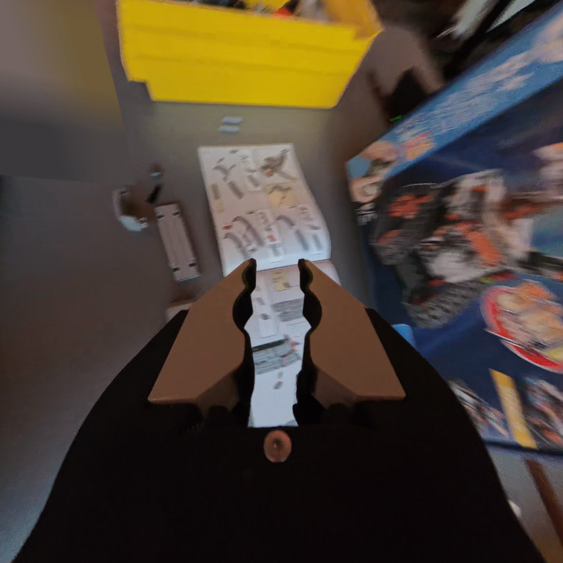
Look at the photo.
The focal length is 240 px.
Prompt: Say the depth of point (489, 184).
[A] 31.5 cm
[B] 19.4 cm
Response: B

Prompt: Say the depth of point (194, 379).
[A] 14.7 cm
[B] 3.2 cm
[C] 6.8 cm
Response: C

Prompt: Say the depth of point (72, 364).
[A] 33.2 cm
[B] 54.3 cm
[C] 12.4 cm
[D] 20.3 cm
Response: D

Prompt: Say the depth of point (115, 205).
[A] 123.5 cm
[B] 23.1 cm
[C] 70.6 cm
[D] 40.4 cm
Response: B

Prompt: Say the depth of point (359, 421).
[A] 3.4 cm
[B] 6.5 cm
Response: B

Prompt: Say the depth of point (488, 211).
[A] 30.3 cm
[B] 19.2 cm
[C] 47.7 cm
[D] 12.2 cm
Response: B

